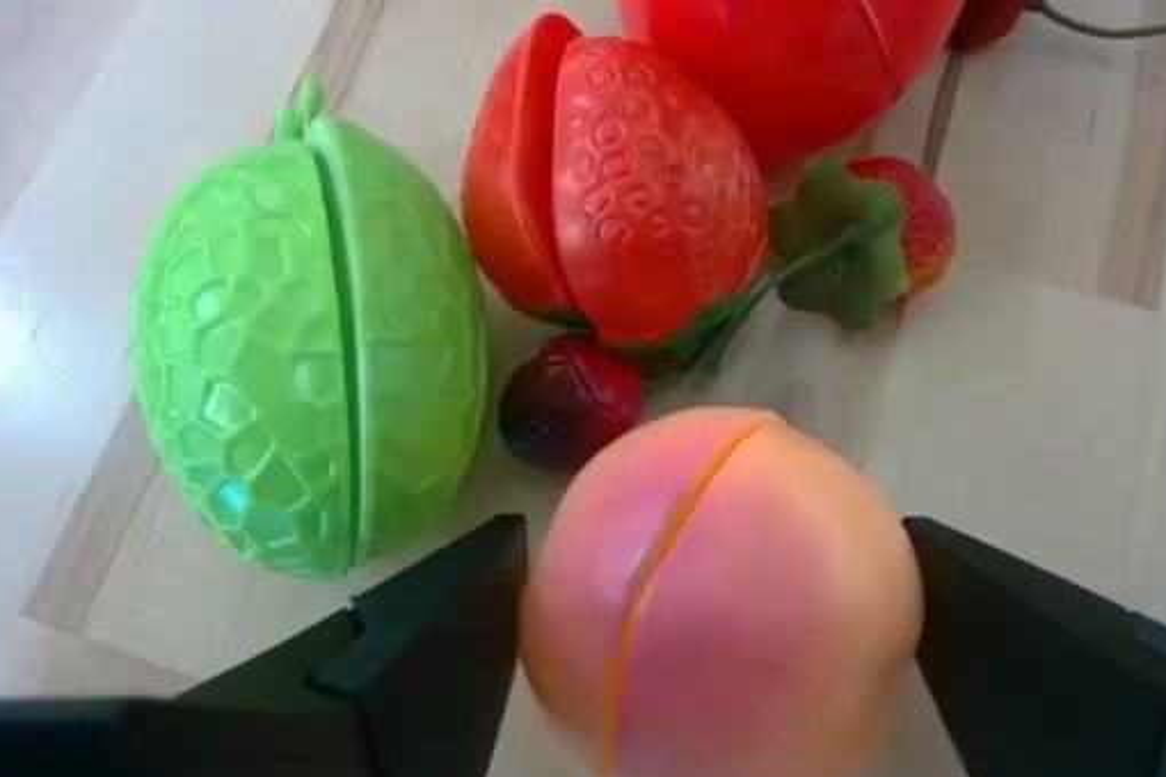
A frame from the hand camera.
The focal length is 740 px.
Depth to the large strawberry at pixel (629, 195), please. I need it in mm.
103
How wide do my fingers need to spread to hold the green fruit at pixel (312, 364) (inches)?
2.1
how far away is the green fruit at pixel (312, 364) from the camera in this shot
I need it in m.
0.093
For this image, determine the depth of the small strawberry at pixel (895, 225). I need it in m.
0.118
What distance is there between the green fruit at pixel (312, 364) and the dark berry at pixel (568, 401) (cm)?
3.6
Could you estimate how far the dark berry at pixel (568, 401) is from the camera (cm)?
11.1
